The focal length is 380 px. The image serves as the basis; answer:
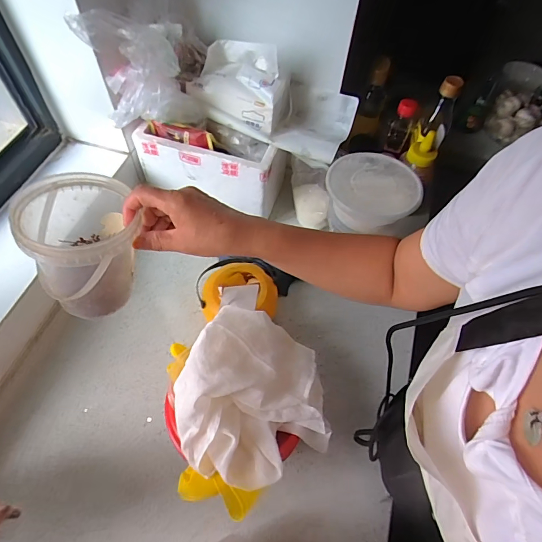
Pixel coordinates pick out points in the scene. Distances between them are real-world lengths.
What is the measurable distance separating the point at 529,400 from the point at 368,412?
0.39m

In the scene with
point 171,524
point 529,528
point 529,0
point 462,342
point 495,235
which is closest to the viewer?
point 529,528

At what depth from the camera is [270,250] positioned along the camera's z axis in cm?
39.6

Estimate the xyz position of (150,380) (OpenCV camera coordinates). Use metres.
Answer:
(-0.195, 0.178, 0.614)

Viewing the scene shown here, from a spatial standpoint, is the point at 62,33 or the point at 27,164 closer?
the point at 62,33

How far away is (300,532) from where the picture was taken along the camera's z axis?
1.693 feet

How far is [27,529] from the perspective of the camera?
0.51 meters

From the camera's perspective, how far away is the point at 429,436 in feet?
1.07

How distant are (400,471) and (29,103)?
32.74 inches

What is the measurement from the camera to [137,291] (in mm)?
695

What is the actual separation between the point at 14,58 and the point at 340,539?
2.826 ft

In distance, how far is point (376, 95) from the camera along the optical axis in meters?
0.73

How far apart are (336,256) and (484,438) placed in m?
0.23

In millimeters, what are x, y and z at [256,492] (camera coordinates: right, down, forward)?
(-16, 243, 416)

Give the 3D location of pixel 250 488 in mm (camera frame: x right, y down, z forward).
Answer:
(-23, 239, 416)

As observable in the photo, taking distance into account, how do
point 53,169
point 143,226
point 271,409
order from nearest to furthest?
point 143,226, point 271,409, point 53,169

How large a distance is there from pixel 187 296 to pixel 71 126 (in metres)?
0.39

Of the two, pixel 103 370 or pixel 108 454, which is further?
pixel 103 370

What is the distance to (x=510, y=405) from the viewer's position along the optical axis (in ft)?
0.80

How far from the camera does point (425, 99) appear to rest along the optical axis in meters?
1.17

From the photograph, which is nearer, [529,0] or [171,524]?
[171,524]

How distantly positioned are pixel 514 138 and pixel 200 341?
897 mm

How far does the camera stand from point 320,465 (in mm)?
554
